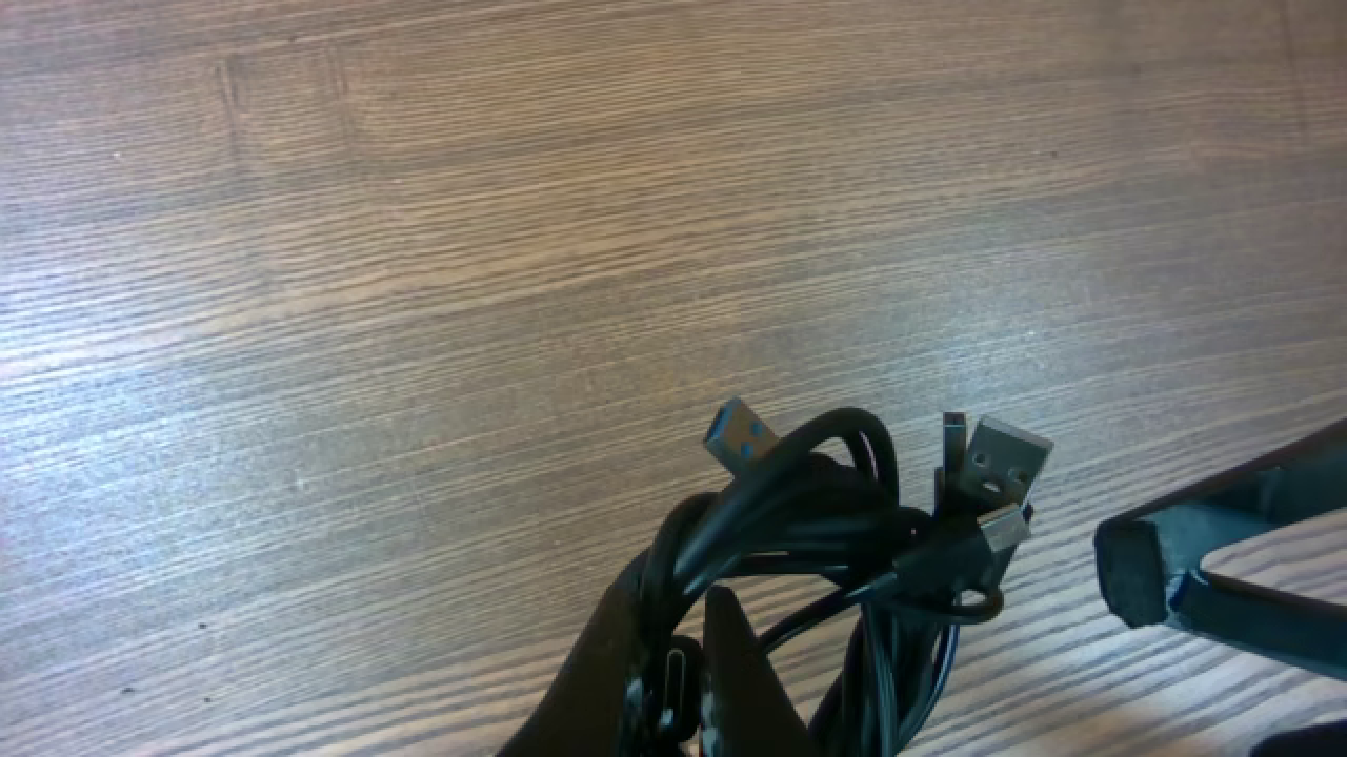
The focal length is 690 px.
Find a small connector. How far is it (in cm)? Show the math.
Pixel: (741, 438)
Opposite edges: (715, 458), (757, 416)
Apparent size = √((757 − 715)² + (458 − 416)²) = 59 px
Actual size ≈ 1.1 cm
Depth = focal length × actual size ÷ apparent size = 690 × 1.1 ÷ 59 = 12.9 cm
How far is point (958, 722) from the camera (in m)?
0.273
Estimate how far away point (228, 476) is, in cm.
22.3
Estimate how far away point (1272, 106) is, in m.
0.333
